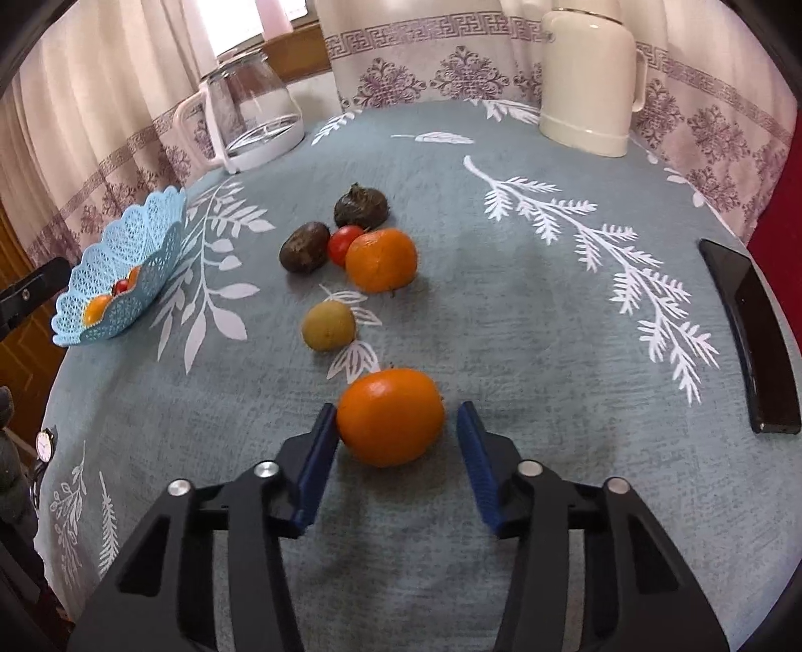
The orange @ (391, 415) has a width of 3.8 centimeters.
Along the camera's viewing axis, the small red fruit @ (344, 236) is 18.4 centimeters out.
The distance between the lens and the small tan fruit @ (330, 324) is 14.7 centimeters.
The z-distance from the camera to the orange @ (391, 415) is 10.1 centimeters.
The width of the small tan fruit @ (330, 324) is 2.8 centimeters.
